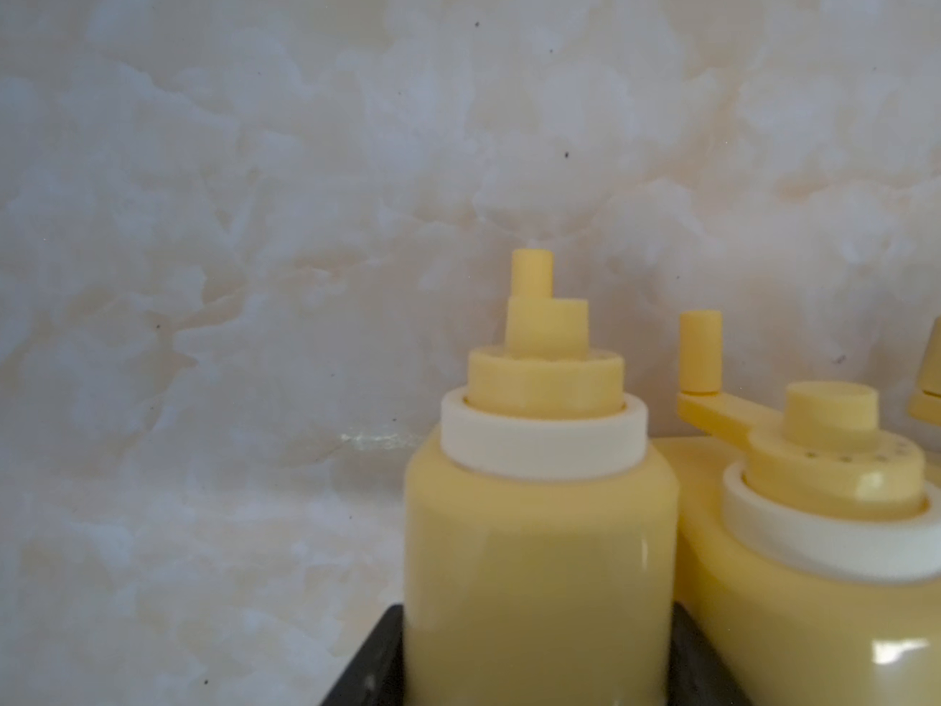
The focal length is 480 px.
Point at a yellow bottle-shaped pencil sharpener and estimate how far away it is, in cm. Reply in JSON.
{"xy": [837, 595], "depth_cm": 6.8}
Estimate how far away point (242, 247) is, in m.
0.140
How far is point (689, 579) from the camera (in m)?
0.084
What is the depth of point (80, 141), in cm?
13.7
